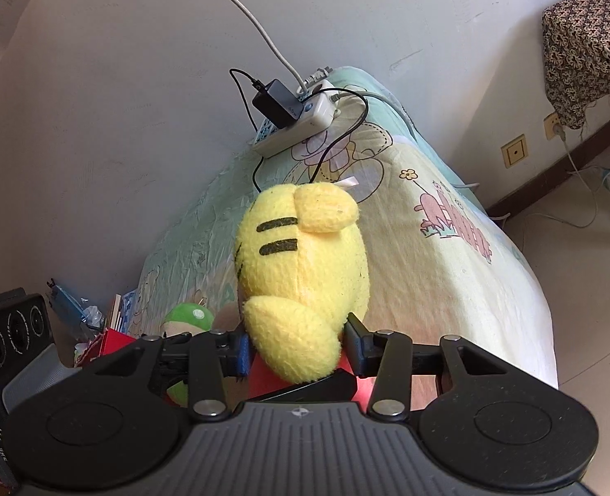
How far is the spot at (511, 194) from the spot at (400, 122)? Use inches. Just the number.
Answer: 27
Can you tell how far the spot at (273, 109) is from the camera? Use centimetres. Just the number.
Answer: 41
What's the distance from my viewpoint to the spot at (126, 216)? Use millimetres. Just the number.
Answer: 741
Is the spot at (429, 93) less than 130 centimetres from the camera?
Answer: yes
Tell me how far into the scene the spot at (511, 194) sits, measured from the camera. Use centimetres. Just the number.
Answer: 81
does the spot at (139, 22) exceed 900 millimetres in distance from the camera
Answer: no
